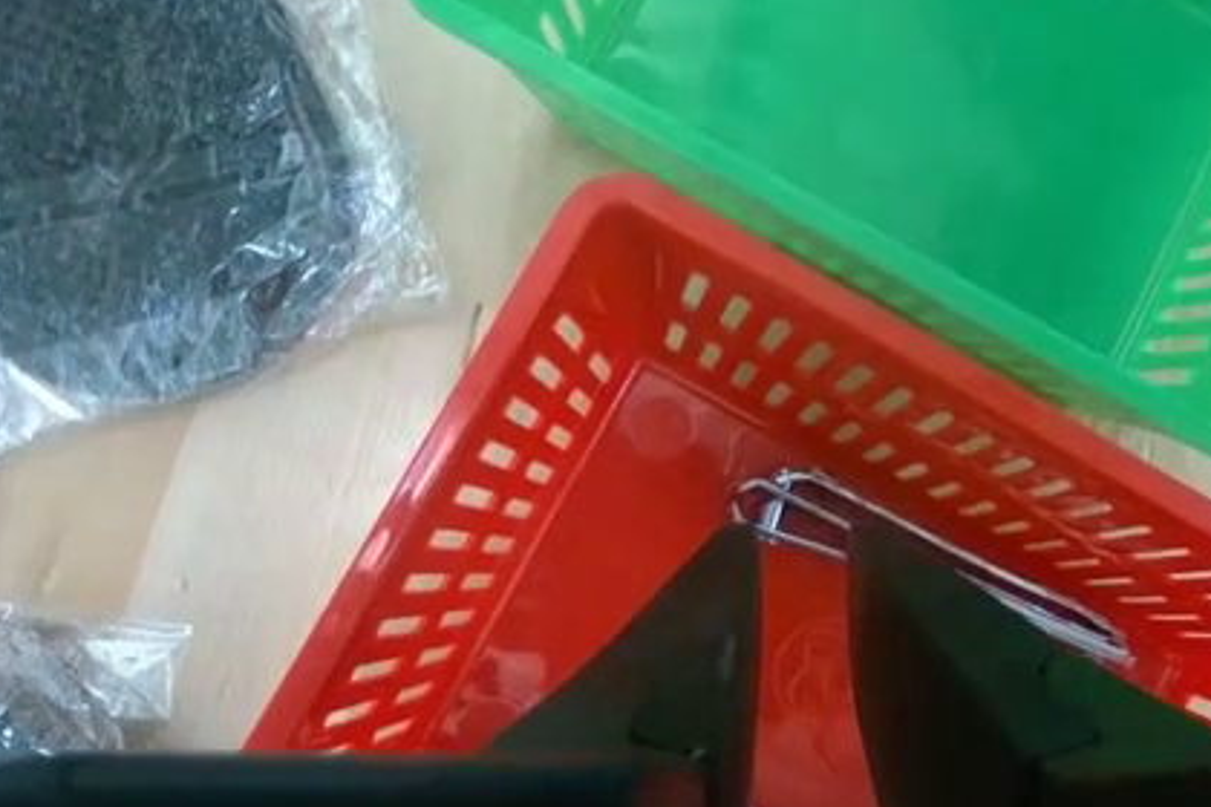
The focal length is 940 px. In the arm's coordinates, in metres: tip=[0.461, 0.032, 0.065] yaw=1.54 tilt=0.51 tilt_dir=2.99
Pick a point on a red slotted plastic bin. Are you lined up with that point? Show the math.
Red slotted plastic bin: at (687, 367)
Spot straight below the gripper: (758, 558)
Error right in the picture ~ -0.014 m
Error up in the picture ~ 0.036 m
Picture right, in the arm's axes = (cos(yaw), sin(yaw)) = (cos(1.54), sin(1.54)) = (0.031, 1.000)
Picture up, in the arm's axes = (-sin(yaw), cos(yaw)) = (-1.000, 0.031)
Move = error right * picture right + error up * picture up = -0.014 * (0.031, 1.000) + 0.036 * (-1.000, 0.031) = (-0.036, -0.013) m
Target = tip + move = (0.461, 0.032) + (-0.036, -0.013) = (0.425, 0.019) m
Length of the move = sqrt((-0.036)**2 + (-0.013)**2) = 0.038 m
Lined up (within 0.02 m)? 0.038 >= 0.02, so no
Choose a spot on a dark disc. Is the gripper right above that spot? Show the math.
Dark disc: at (125, 162)
Spot straight below the gripper: (758, 558)
Error right in the picture ~ -0.115 m
Error up in the picture ~ 0.070 m
Picture right, in the arm's axes = (cos(yaw), sin(yaw)) = (cos(1.54), sin(1.54)) = (0.031, 1.000)
Picture up, in the arm's axes = (-sin(yaw), cos(yaw)) = (-1.000, 0.031)
Move = error right * picture right + error up * picture up = -0.115 * (0.031, 1.000) + 0.070 * (-1.000, 0.031) = (-0.074, -0.113) m
Target = tip + move = (0.461, 0.032) + (-0.074, -0.113) = (0.387, -0.081) m
Length of the move = sqrt((-0.074)**2 + (-0.113)**2) = 0.135 m
Lined up (within 0.02 m)? 0.135 >= 0.02, so no
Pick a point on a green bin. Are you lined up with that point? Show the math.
Green bin: at (1091, 102)
Spot straight below the gripper: (758, 558)
Error right in the picture ~ 0.071 m
Error up in the picture ~ 0.094 m
Picture right, in the arm's axes = (cos(yaw), sin(yaw)) = (cos(1.54), sin(1.54)) = (0.031, 1.000)
Picture up, in the arm's axes = (-sin(yaw), cos(yaw)) = (-1.000, 0.031)
Move = error right * picture right + error up * picture up = 0.071 * (0.031, 1.000) + 0.094 * (-1.000, 0.031) = (-0.092, 0.074) m
Target = tip + move = (0.461, 0.032) + (-0.092, 0.074) = (0.369, 0.106) m
Length of the move = sqrt((-0.092)**2 + 0.074**2) = 0.118 m
Lined up (within 0.02 m)? 0.118 >= 0.02, so no
